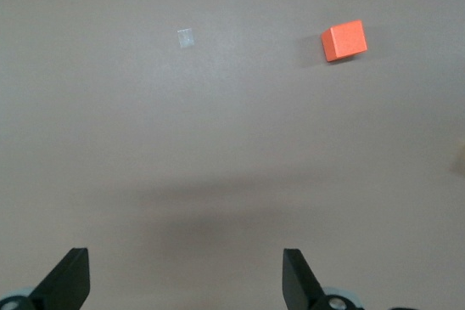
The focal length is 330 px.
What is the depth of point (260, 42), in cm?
55.6
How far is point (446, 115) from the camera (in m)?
0.56
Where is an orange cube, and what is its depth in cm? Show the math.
Pixel: (344, 40)
Endpoints: (340, 25), (348, 56)
Size in the image = sqrt((348 - 340)**2 + (56 - 25)**2) = 32 px
True size ~ 5.0 cm
Depth = focal length * true size / size in the image = 330 * 5.0 / 32 = 51.6 cm
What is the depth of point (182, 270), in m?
0.59
